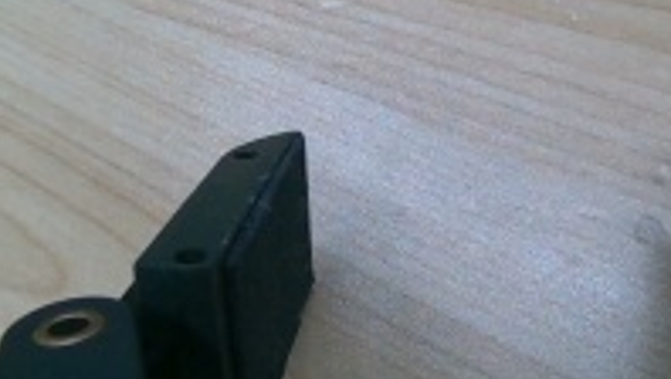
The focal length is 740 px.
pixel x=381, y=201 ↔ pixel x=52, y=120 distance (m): 0.057
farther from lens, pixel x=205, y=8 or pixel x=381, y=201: pixel x=205, y=8
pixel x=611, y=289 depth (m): 0.105
